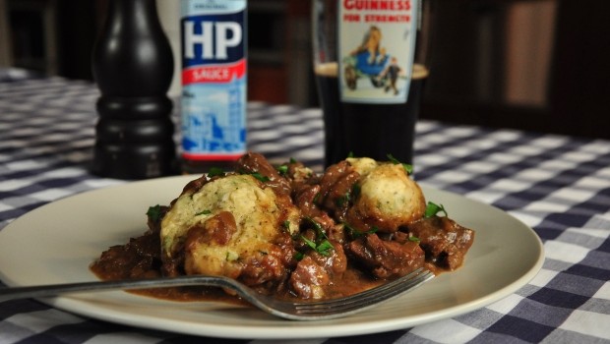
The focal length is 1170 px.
- I'd like the distance from the camera to the spot at (142, 146).
- 0.770 m.
- I'd like the distance from the camera to the chunk of beef at (386, 256).
- 0.551 m.
- I'd like the distance from the camera to the dumpling at (229, 230).
- 0.523 m.
- I'd like the distance from the camera to the spot at (320, 279).
- 0.526 m.
- I'd like the distance from the camera to the spot at (272, 268).
- 0.517 m.
- I'd like the distance from the camera to the spot at (191, 246).
- 0.515 m.
- Please give distance of the chunk of beef at (386, 256) from the dumpling at (229, 230).
- 0.079 m.
